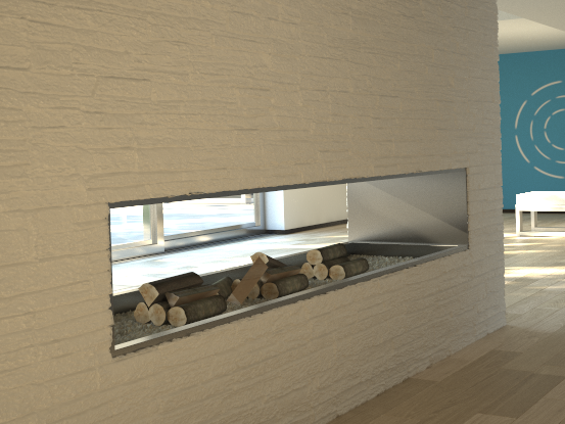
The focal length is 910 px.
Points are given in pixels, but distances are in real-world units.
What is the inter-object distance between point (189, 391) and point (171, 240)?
6.58 meters

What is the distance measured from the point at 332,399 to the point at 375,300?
485 millimetres

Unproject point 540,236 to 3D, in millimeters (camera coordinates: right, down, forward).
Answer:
(2680, 251, 9452)

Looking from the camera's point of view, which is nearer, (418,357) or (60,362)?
(60,362)

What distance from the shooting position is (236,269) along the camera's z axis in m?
3.97

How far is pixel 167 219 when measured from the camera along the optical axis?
919 cm

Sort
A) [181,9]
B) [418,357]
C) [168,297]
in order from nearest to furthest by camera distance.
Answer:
[181,9] → [168,297] → [418,357]

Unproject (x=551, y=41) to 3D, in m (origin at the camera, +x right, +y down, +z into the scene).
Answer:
(3.28, -2.09, 11.01)

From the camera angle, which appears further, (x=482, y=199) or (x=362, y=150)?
(x=482, y=199)

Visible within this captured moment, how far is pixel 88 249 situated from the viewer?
2.31m

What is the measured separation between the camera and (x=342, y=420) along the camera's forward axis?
339cm

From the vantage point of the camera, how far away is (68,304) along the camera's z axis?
2.27 m

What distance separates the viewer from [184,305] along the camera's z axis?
10.1 feet

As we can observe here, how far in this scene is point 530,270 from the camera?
706 centimetres

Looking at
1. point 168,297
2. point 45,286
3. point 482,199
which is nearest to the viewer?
point 45,286

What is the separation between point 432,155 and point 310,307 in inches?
49.3

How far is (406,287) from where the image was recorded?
393cm

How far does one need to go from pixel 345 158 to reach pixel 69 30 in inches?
57.3

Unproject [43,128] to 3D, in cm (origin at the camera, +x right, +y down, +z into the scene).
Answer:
(-58, -20, 217)

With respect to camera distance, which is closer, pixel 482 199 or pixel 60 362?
pixel 60 362

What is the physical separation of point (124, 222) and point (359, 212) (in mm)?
4108

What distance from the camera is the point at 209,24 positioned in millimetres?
2725

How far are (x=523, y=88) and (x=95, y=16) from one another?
10762 millimetres
